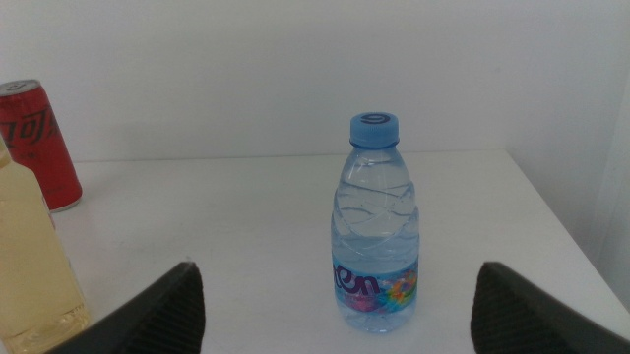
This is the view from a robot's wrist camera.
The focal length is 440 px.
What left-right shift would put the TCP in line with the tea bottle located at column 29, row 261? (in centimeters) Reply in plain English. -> It comes to 20.8cm left.
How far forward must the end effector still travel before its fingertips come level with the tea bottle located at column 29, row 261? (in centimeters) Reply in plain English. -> About 17.3cm, forward only.
